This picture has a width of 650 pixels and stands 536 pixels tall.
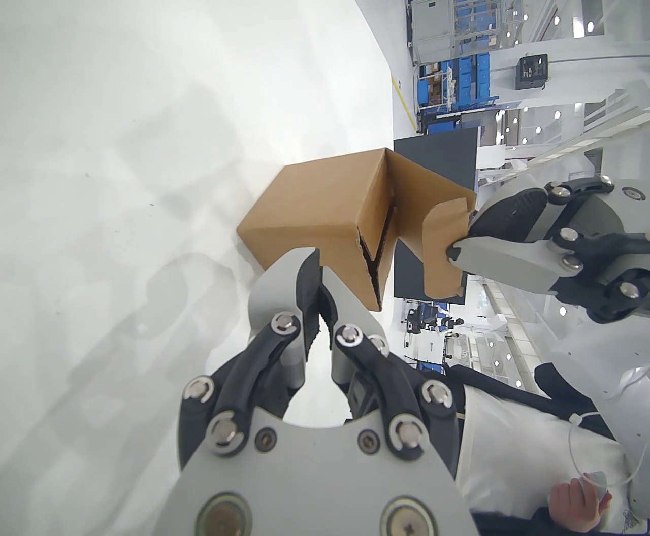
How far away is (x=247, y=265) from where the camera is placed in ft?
0.560

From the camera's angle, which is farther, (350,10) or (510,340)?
(510,340)

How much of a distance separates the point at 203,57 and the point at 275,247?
0.384 feet

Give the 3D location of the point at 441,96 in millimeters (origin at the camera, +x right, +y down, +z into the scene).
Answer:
(2973, -4185, 5580)

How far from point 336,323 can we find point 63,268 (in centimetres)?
10.5

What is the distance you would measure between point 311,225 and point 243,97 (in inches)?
4.13

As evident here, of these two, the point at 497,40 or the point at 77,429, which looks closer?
the point at 77,429

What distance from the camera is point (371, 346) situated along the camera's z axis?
8.2cm

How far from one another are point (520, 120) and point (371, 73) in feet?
24.515

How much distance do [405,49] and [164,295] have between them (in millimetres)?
6055

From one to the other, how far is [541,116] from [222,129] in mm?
7855

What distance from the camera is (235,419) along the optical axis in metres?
0.061

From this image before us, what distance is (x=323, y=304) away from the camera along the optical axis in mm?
111

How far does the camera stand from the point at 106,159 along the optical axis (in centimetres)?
9.5

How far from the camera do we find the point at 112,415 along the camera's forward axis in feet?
0.326

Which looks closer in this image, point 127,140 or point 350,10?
point 127,140

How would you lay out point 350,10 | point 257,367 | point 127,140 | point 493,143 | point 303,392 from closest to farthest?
1. point 257,367
2. point 127,140
3. point 303,392
4. point 350,10
5. point 493,143

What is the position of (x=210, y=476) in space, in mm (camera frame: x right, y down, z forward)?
(-24, 46, 52)

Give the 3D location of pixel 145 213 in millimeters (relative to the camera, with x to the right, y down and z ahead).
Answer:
(-80, -27, 110)

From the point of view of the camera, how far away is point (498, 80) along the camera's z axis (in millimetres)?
4856

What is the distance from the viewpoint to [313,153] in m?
0.245

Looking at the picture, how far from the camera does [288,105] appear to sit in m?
0.205

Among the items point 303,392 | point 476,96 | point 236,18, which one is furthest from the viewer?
point 476,96
